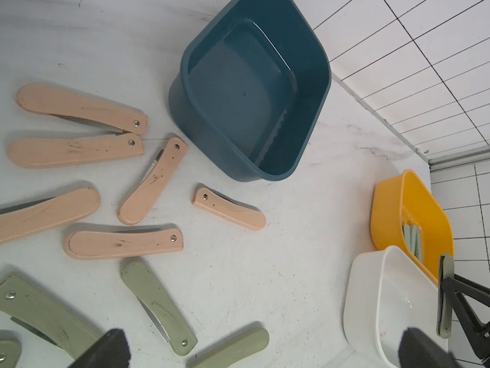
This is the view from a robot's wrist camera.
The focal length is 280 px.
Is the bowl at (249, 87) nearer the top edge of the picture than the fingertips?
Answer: Yes.
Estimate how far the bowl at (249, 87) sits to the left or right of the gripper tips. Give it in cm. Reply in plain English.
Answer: Should be 0.9 cm left.
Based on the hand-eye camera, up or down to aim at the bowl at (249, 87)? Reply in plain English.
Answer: The answer is up.
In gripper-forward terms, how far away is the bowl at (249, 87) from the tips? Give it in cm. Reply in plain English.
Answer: 34.2 cm more.
